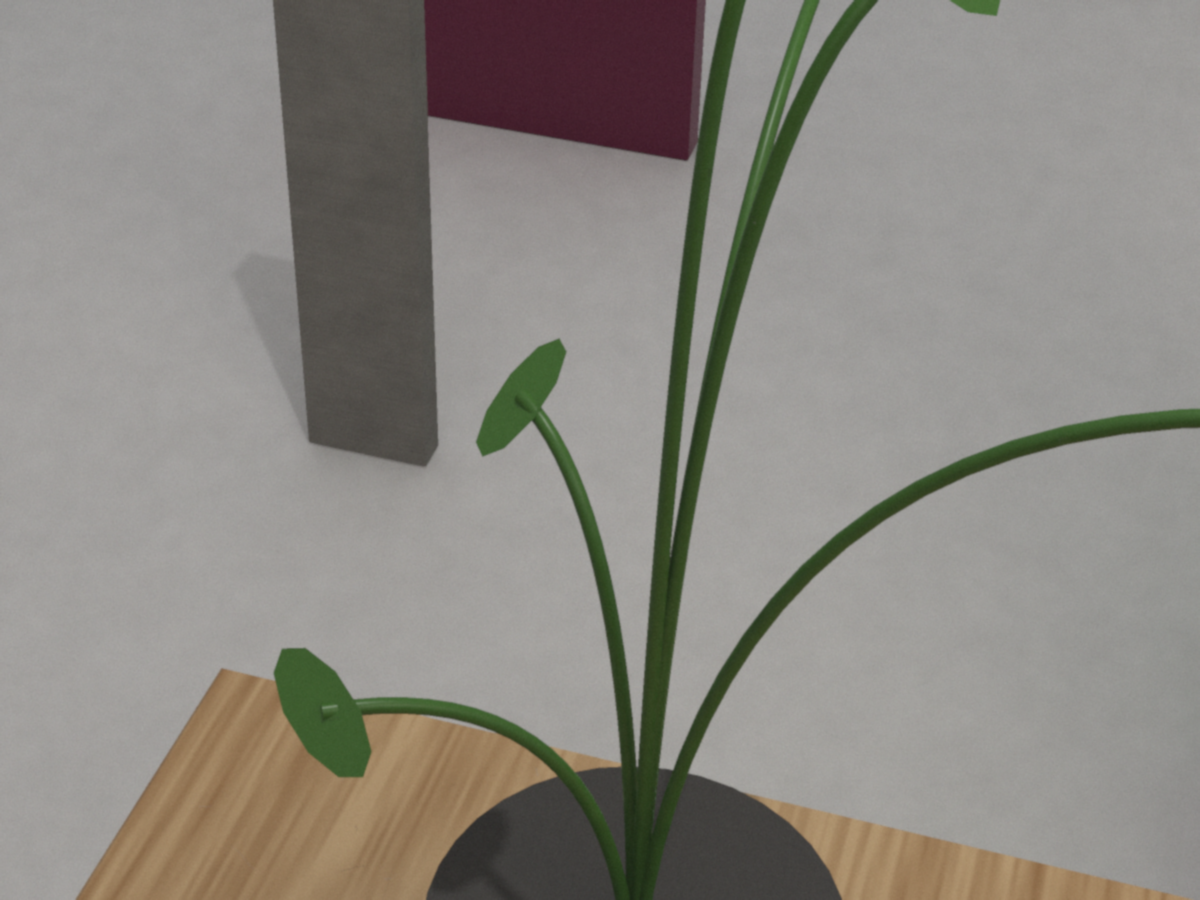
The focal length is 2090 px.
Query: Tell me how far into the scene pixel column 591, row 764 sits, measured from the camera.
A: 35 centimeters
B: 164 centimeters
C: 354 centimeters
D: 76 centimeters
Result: D
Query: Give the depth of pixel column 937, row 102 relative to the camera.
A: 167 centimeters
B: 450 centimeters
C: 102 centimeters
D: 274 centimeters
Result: D
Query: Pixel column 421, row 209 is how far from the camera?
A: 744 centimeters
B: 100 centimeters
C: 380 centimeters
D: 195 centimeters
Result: D
